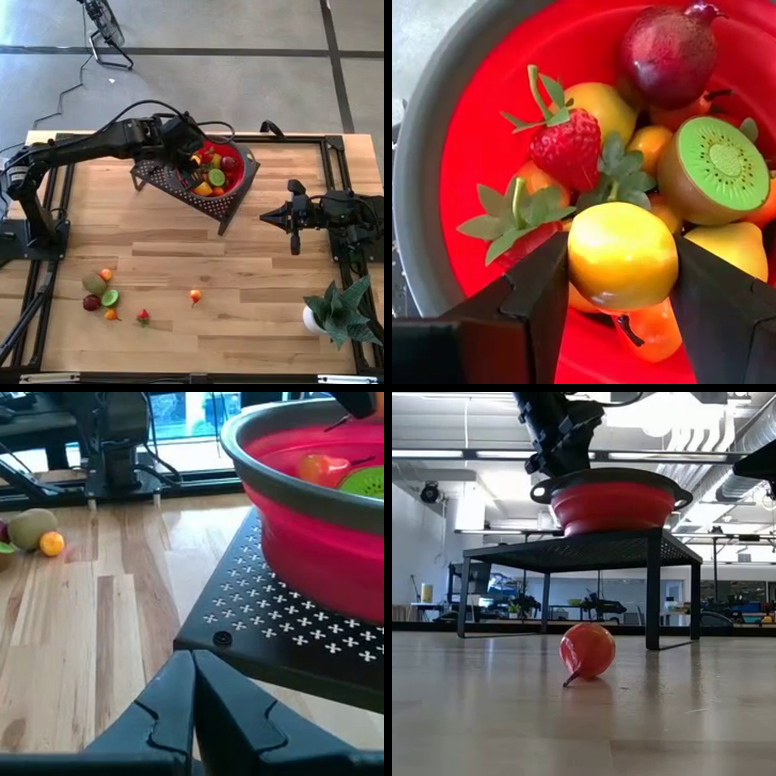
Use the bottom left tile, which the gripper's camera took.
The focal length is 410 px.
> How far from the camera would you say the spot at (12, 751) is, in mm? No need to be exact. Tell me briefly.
Around 303 millimetres.
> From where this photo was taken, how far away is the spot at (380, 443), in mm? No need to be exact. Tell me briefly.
Maybe 302 millimetres.
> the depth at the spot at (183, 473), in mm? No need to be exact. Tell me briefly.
About 745 millimetres from the camera.
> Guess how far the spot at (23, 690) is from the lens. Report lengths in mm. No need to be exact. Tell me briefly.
Maybe 352 millimetres.
